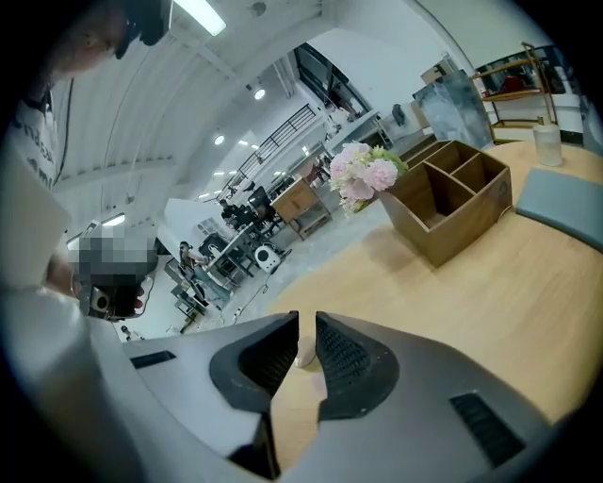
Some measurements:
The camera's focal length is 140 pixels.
Depth of the spot at column 405, row 233 from the viewer? Answer in m.
0.24

What's the range from the camera to the spot at column 279, row 217? Answer in m.
3.24

Does the spot at column 247, row 269 sit beyond the 2 m mark from the camera?
Yes

Work out how far the spot at column 391, row 136 is from the camera's viewpoint. Answer in m.
2.28

Estimate depth: the spot at column 396, row 284. Answer in m.
0.20

the spot at column 187, row 274 or the spot at column 294, row 204 nearer to camera
spot at column 294, row 204

For the log: distance between the spot at column 294, row 204 and the spot at column 247, row 269? Answer in m.
1.66

